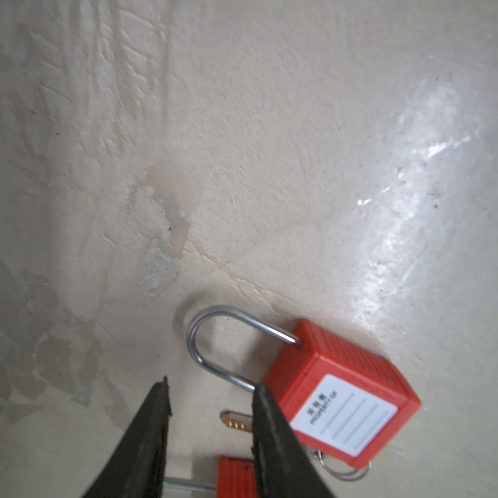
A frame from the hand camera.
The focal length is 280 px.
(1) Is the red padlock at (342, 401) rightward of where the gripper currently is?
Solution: Yes.
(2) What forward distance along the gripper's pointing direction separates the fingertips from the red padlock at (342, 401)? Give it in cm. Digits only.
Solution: 0.7
